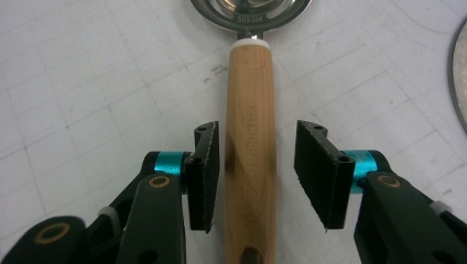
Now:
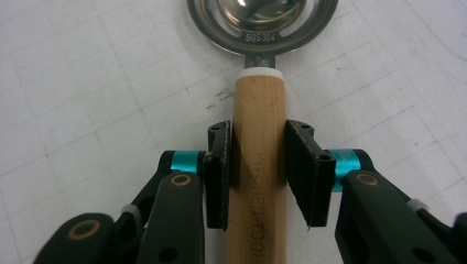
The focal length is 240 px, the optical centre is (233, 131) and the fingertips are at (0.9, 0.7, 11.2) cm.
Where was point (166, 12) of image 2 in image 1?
[168, 6]
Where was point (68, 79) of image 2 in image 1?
[85, 64]
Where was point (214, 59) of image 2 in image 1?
[209, 42]
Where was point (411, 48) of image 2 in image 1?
[381, 23]
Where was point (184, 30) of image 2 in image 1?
[183, 18]
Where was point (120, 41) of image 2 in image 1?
[128, 31]
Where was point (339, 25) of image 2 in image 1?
[317, 8]
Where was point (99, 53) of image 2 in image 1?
[111, 41]
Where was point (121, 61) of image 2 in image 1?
[130, 47]
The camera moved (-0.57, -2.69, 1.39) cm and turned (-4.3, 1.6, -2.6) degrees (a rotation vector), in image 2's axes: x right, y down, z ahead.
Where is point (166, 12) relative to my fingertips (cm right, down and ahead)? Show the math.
Same point in image 1: (168, 6)
Lens distortion: small
Without the rotation = (168, 6) rotated by (4.3, -1.6, 2.6) degrees = (164, -22)
Shift in y = -22 - 12 = -34 px
Pixels from centre = -22 - 131 = -153 px
Depth = (focal length * move down - pixels from centre * move ahead) / shift = (240 * (-2.69) - (-153) * 1.39) / (-34) = (-645.6 - (-212.67)) / (-34) = -432.93 / (-34) = 12.7 cm
Right of the camera = (x - centre x) * depth / focal length = (166 - 233) * 12.7 / 240 = -3.5 cm
Down from the camera = (y - centre y) * depth / focal length = (12 - 131) * 12.7 / 240 = -6.3 cm
From the fingertips = (right, down, depth) - fingertips = (-3.5, -6.3, 12.7) - (0.9, 0.7, 11.2) = (-4.4, -7.0, 1.5) cm
Between the fingers? no
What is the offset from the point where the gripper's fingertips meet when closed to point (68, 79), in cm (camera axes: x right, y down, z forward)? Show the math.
Same point in image 1: (85, 64)
Lens distortion: small
Without the rotation = (85, 64) rotated by (4.3, -1.6, 2.6) degrees = (75, 36)
Shift in y = 36 - 79 = -43 px
Pixels from centre = 36 - 131 = -95 px
Depth = (focal length * move down - pixels from centre * move ahead) / shift = (240 * (-2.69) - (-95) * 1.39) / (-43) = (-645.6 - (-132.05)) / (-43) = -513.55 / (-43) = 11.9 cm
Right of the camera = (x - centre x) * depth / focal length = (68 - 233) * 11.9 / 240 = -8.2 cm
Down from the camera = (y - centre y) * depth / focal length = (79 - 131) * 11.9 / 240 = -2.6 cm
From the fingertips = (right, down, depth) - fingertips = (-8.2, -2.6, 11.9) - (0.9, 0.7, 11.2) = (-9.1, -3.3, 0.7) cm
Between the fingers? no
